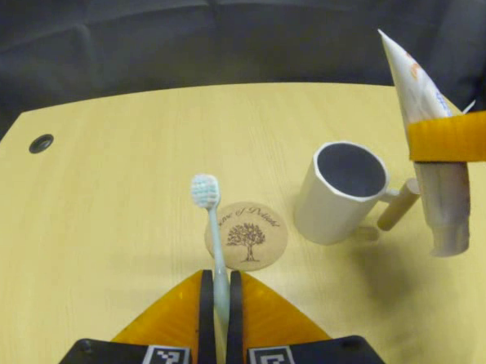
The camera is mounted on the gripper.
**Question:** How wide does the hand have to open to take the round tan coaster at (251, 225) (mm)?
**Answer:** 76 mm

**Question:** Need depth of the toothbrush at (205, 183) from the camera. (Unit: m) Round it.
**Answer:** 0.15 m

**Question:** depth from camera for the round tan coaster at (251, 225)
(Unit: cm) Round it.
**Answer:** 28 cm

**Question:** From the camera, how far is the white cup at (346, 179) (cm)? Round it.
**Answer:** 26 cm

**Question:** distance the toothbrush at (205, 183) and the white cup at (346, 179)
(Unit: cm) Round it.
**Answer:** 18 cm

